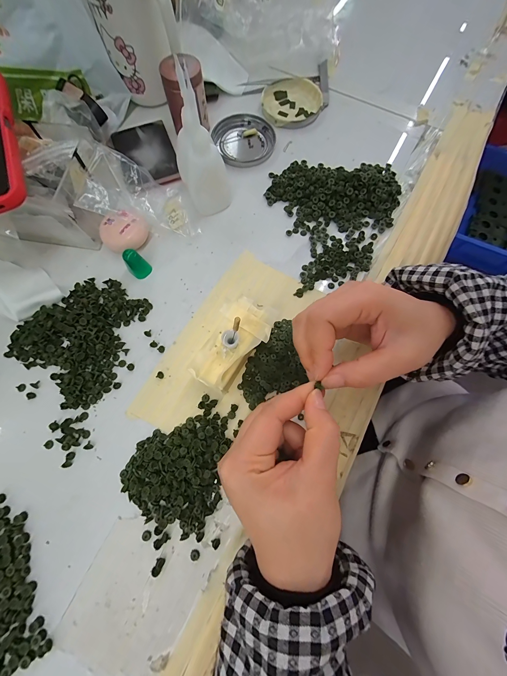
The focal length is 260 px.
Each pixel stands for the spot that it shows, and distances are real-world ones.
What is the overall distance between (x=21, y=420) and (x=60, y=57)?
41.8 centimetres

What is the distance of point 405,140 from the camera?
0.330 metres

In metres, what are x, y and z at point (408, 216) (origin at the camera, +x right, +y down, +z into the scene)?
(0.177, -0.139, 0.294)

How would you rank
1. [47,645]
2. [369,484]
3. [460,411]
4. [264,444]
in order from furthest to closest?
[369,484] > [460,411] > [47,645] > [264,444]

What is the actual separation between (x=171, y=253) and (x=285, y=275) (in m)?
0.127

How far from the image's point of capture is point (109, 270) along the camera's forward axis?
0.276 meters

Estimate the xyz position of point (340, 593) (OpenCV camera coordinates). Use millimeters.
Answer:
(46, 136, 137)

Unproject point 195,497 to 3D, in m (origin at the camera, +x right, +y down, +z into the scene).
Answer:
(-0.047, 0.131, 0.212)

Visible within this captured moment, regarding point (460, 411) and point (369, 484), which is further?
point (369, 484)

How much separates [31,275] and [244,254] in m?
0.224

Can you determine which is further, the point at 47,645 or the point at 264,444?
the point at 47,645

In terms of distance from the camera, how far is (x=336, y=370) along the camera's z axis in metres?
0.177

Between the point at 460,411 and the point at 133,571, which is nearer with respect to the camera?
the point at 133,571

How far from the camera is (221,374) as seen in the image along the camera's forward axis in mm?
215

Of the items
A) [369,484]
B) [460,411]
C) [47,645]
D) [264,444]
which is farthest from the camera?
[369,484]

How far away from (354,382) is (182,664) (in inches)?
9.43

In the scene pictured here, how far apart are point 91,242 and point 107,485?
241mm

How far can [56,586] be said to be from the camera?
7.90 inches

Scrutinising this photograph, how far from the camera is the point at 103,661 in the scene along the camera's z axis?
189mm

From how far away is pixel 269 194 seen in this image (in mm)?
304

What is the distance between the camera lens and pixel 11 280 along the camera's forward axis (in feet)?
0.852

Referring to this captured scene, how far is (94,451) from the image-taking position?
0.227m

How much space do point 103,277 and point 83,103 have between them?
0.181 metres
